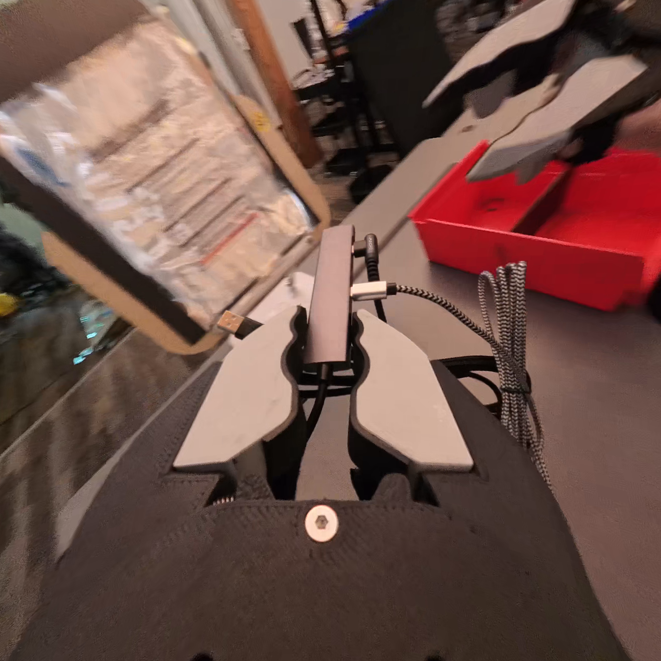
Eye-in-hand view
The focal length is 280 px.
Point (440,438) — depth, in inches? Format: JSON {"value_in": 2.7}
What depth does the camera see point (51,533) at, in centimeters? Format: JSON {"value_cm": 149.5}
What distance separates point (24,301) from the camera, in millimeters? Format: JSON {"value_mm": 4482}
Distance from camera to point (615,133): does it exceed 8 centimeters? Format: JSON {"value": true}
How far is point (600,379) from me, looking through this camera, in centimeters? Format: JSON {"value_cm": 30.7}
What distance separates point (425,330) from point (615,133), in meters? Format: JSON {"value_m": 0.287}
